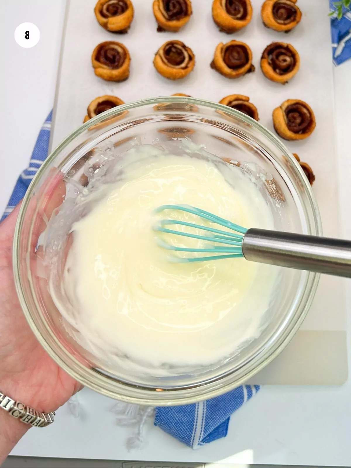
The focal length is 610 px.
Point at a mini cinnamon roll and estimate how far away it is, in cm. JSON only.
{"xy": [294, 120], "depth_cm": 60.4}
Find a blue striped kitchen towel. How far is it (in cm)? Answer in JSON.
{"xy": [203, 417], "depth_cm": 55.0}
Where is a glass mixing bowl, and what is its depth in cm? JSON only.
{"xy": [93, 159], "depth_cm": 49.8}
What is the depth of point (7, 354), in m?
0.506
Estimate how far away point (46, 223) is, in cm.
47.8
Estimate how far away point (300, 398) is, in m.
0.571
